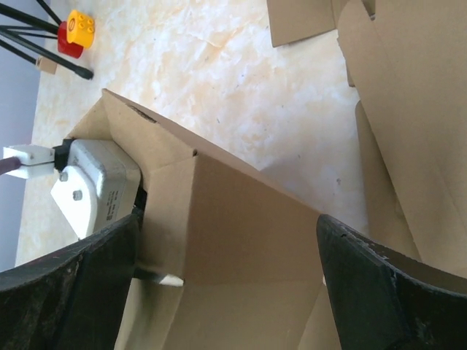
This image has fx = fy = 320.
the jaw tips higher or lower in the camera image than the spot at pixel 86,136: lower
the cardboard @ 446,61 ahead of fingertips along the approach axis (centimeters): 12.1
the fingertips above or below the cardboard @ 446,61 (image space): below
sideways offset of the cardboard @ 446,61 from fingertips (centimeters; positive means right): 15.0
